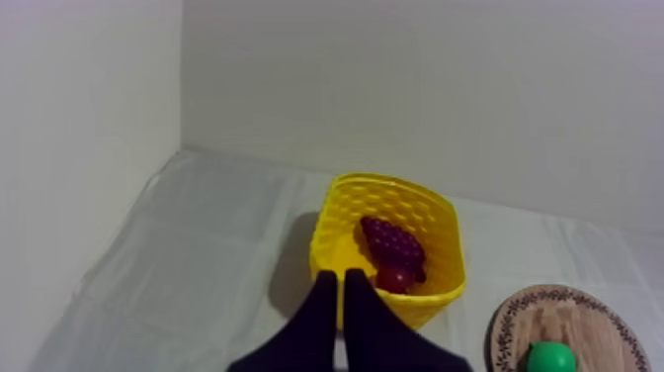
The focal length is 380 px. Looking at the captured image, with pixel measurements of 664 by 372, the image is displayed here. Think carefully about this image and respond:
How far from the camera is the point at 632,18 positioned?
0.524 metres

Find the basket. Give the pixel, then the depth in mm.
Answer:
(395, 189), 594 mm

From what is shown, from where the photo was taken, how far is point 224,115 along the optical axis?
73.7 centimetres

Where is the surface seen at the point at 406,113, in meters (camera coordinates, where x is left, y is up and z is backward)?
(-0.140, 0.142, -0.697)

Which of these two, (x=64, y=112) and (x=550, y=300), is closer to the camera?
(x=64, y=112)

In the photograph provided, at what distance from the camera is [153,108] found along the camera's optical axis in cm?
62.4

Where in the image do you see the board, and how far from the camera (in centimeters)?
[583,318], 53.2 centimeters

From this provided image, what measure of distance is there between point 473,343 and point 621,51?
2.059 feet

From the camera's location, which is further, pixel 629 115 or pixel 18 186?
pixel 629 115

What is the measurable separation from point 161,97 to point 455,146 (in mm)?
569

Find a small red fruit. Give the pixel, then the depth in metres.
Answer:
[395, 279], 0.530 metres

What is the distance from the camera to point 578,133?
66.9cm

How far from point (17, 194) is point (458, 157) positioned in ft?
2.412

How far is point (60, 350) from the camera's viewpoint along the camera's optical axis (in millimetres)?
372

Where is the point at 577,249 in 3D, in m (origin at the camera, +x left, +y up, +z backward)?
(-0.528, -0.129, -0.691)

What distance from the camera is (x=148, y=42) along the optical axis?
544mm

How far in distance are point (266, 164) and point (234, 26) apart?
284 mm

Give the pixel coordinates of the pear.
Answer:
(549, 356)

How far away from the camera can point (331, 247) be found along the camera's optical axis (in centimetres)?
58.4

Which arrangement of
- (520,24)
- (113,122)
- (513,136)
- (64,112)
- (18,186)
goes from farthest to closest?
(513,136) > (520,24) > (113,122) > (64,112) > (18,186)

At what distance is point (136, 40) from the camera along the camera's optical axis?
0.509 metres
